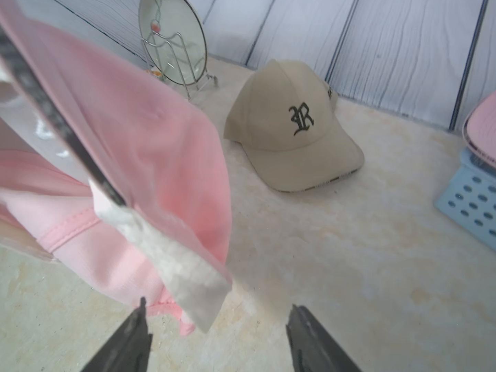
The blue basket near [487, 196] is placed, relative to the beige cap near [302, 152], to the right in this shot.
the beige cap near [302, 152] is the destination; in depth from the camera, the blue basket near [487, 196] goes farther
